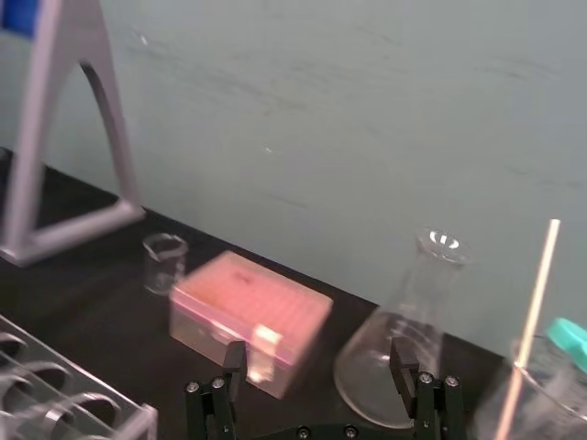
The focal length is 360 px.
Can you estimate how far the spot at 216,330 is from the spot at 195,408, in m? Answer: 0.144 m
Estimate the camera's range to the spot at 323,319. Use m. Answer: 0.319 m
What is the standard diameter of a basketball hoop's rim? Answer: A standard basketball rim is 18 inches, or about 46 centimetres, across.
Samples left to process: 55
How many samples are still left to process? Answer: There are 55 samples left to process.
Could you check which is nearer to the camera, the spot at 203,350 or the spot at 307,258? Answer: The spot at 203,350
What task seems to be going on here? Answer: A gripper seems to be handling or getting ready to handle labware on a bench.
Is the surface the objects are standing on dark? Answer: Yes, the surface is dark.
Which is nearer to the camera, would you say: the flask seen at 436,266 or the spot at 195,408? Answer: The spot at 195,408
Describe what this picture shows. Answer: A dark bench against a pale wall holds lab items, including a clear conical flask, a pink-topped box, a small beaker, a rack with round holes and a thin stick in a clear container, with black gripper fingers at the bottom edge.
